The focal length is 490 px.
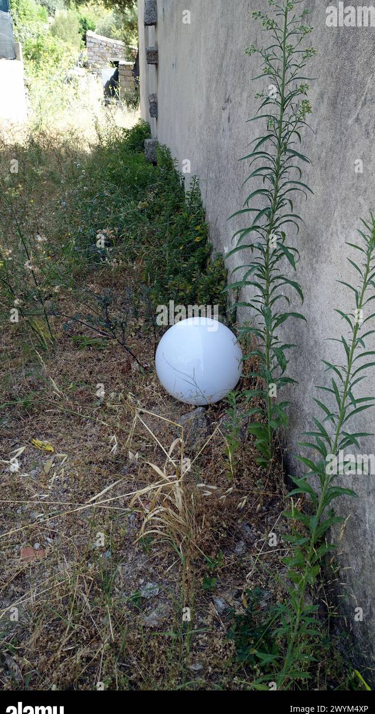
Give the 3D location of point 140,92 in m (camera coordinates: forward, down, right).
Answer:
(12.59, -6.87, -1.22)

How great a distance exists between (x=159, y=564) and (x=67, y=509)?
0.54 meters

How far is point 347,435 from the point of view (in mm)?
1572

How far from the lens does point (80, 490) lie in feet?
8.09

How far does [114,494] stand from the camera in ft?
7.95

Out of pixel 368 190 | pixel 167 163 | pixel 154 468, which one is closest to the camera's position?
pixel 368 190

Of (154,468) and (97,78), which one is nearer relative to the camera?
(154,468)

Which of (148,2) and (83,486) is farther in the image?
(148,2)

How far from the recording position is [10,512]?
2.37m

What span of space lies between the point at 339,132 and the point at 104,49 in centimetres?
2168

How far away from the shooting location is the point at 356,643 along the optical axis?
171 centimetres

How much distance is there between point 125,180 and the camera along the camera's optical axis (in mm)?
5816

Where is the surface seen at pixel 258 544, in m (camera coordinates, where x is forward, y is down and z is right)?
(2.16, 0.81, 0.31)

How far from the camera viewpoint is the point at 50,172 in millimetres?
6233

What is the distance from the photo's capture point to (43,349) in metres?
3.44

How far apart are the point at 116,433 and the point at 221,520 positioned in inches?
32.8

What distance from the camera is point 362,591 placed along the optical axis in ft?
5.54

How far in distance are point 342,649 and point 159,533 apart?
0.82 m

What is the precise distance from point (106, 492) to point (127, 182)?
434 centimetres

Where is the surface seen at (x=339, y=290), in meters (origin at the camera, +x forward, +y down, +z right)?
(1.81, -0.24, 0.56)

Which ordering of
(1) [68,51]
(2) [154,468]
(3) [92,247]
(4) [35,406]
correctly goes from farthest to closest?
1. (1) [68,51]
2. (3) [92,247]
3. (4) [35,406]
4. (2) [154,468]

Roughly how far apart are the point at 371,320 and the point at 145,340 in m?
2.18

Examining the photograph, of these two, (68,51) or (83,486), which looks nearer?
(83,486)
